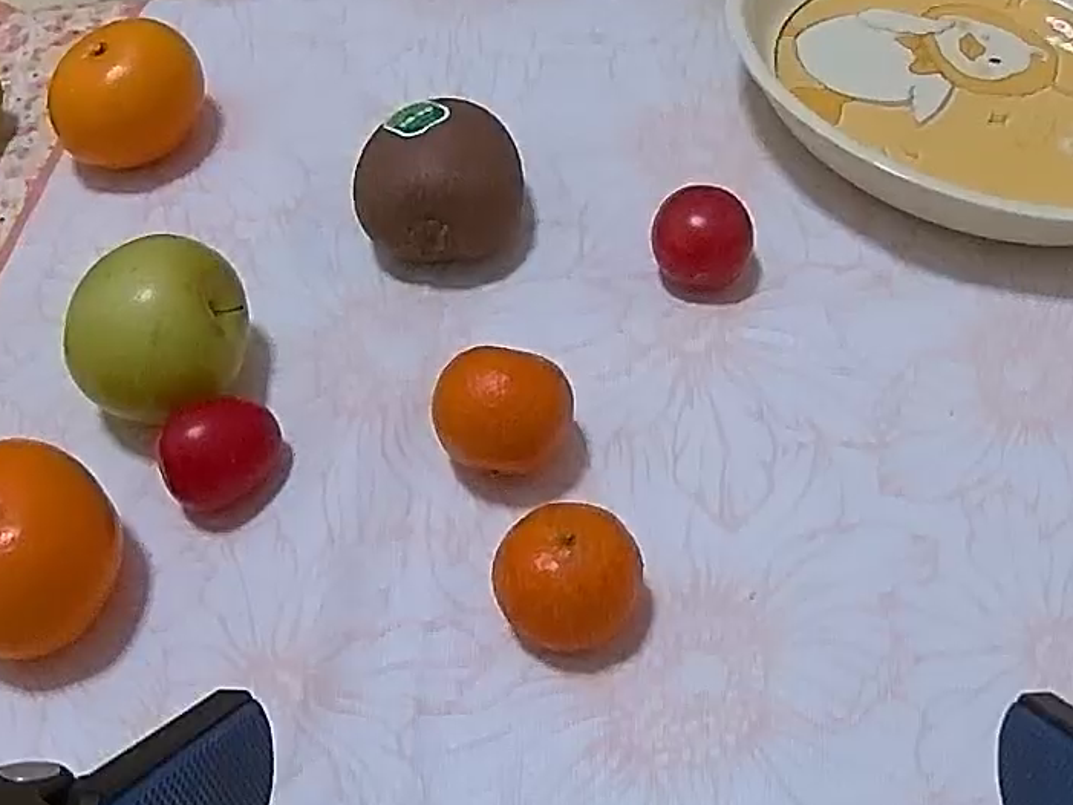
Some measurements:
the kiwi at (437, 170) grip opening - 5.2 centimetres
